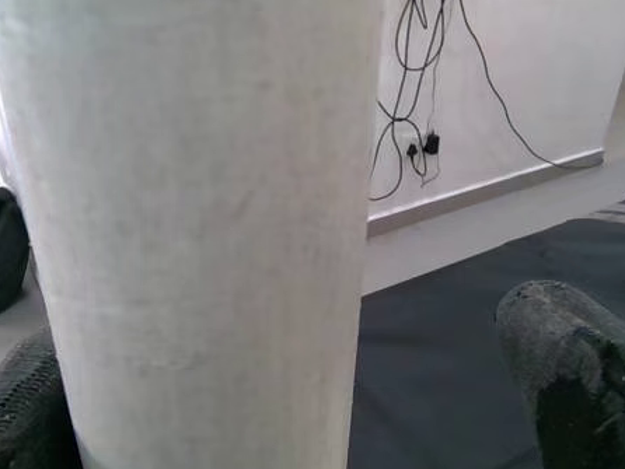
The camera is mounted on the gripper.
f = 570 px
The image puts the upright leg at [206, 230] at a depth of 5.1 cm.
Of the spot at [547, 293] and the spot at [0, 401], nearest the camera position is the spot at [0, 401].
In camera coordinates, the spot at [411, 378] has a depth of 32.6 cm.
